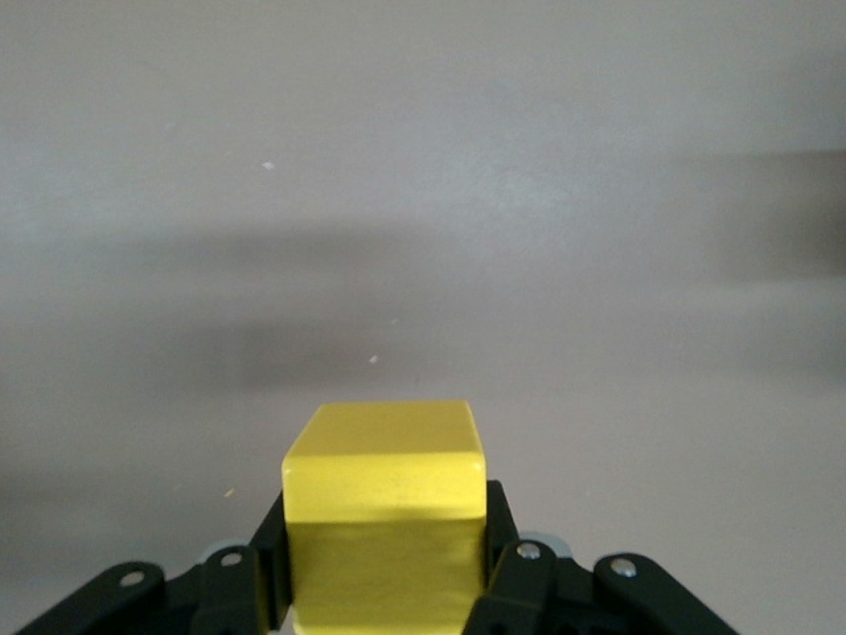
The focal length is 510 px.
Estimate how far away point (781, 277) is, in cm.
42.3
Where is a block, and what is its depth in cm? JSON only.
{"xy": [384, 479], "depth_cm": 12.6}
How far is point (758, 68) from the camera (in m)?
0.391
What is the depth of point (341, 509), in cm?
12.7
